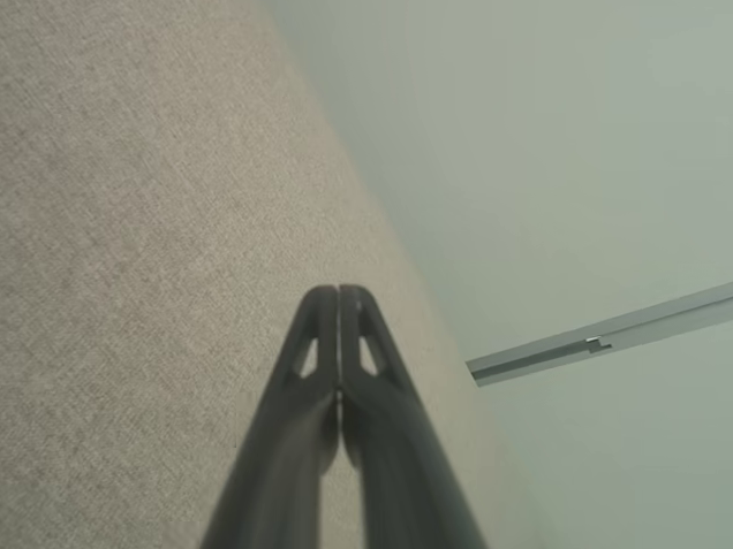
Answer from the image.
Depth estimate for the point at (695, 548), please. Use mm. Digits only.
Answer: 1034
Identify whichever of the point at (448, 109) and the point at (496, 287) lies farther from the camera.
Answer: point at (496, 287)
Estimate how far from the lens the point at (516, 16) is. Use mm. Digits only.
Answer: 679
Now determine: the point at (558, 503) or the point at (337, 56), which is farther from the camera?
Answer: point at (558, 503)
